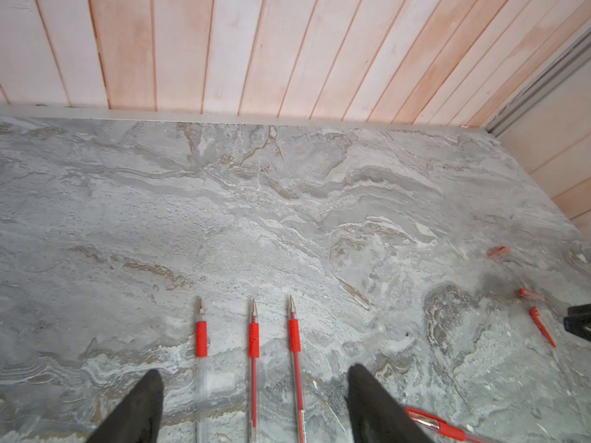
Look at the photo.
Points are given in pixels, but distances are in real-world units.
The point at 556,170 and the point at 556,191 are 1.7 in apart.
The camera is separated from the point at 524,311 by 17.1 in.
The estimated depth of the point at 556,170 from the camera is 27.4 in.
Behind the point at 158,124, at a greater camera distance, sits the point at 359,24, by 2.8 in.
The image puts the point at 531,20 at a depth of 21.4 in.
The point at 524,311 and the point at 51,79 sit about 27.8 in from each other.
The distance from the point at 531,20 to the point at 158,124 is 26.0 in.
The range from the camera to the point at 556,191 is 27.5 in.
